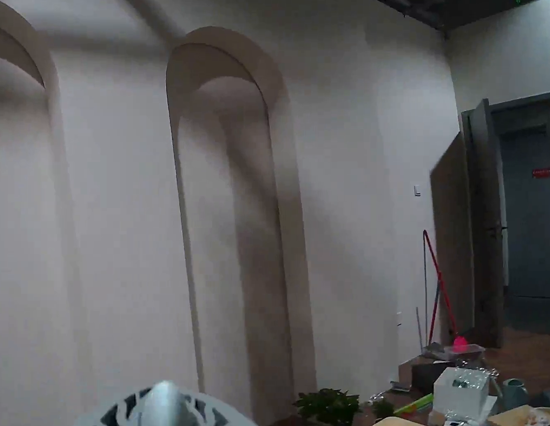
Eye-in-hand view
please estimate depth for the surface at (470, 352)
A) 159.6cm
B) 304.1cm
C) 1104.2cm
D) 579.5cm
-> B
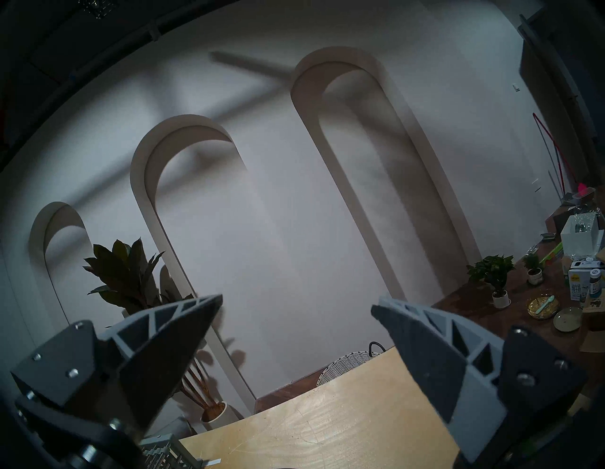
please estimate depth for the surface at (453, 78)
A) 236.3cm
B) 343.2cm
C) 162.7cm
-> C
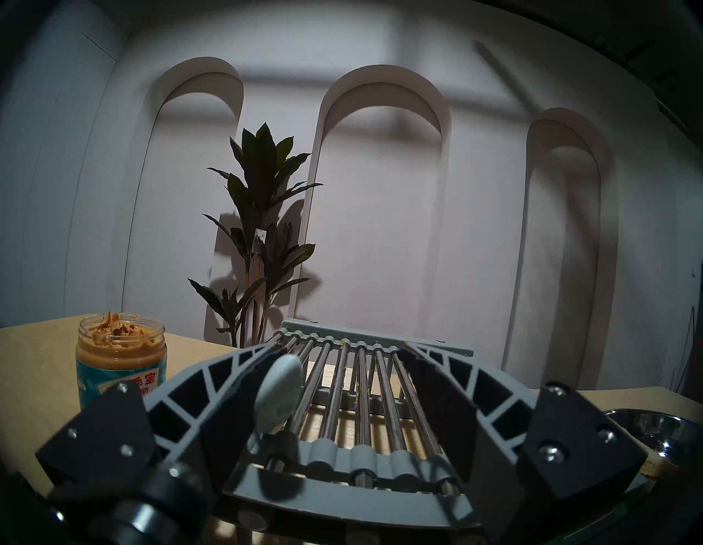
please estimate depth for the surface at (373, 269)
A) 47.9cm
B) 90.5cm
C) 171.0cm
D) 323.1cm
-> C
